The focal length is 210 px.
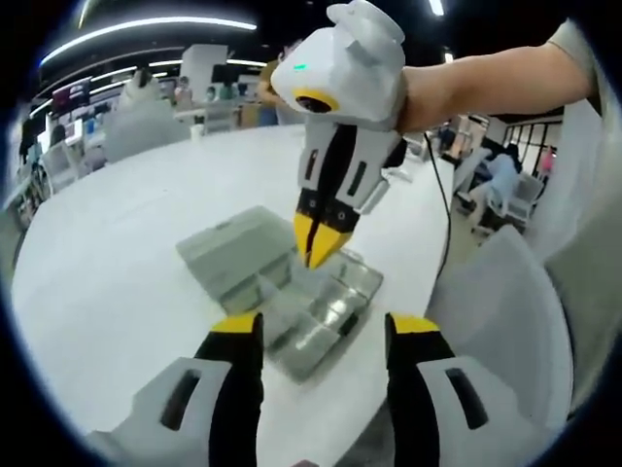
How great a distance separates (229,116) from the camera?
2.574 m

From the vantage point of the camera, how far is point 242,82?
10.702 ft

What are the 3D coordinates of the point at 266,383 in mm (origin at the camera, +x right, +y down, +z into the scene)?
(-54, 159, 160)

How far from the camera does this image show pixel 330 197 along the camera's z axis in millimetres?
159

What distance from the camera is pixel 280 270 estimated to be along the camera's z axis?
0.852ft

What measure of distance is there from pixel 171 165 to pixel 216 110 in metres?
2.481

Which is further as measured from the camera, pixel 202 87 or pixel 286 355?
pixel 202 87

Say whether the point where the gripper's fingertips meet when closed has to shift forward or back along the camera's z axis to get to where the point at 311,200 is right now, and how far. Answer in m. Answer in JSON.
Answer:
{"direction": "forward", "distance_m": 0.043}

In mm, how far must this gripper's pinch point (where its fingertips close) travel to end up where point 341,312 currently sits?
142

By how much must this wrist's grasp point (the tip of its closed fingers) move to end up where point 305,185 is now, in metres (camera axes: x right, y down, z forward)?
(-0.009, -0.085, 0.047)

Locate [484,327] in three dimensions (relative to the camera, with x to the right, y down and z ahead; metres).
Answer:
(0.209, 0.127, 0.176)

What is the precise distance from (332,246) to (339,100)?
0.348ft

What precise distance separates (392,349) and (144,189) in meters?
0.651

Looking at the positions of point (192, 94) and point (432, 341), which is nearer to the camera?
point (432, 341)

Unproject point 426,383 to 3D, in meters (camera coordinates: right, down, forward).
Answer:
(0.035, 0.051, 0.046)

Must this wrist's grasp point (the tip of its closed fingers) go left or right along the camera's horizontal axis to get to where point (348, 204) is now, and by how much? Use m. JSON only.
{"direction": "right", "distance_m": 0.023}

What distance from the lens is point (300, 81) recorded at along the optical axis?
88 mm

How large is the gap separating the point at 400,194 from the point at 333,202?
51.9 centimetres

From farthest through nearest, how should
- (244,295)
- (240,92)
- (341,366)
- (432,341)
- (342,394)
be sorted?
(240,92)
(244,295)
(341,366)
(342,394)
(432,341)

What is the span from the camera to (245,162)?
637 millimetres

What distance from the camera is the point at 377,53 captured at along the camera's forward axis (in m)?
0.076

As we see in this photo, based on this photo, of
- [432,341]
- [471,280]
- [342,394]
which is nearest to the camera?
[432,341]

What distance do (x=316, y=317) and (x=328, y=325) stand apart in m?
0.018

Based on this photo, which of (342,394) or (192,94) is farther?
(192,94)

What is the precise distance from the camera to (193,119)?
2148 millimetres

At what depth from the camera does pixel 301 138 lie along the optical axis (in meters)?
1.050

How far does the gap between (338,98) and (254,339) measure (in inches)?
4.87
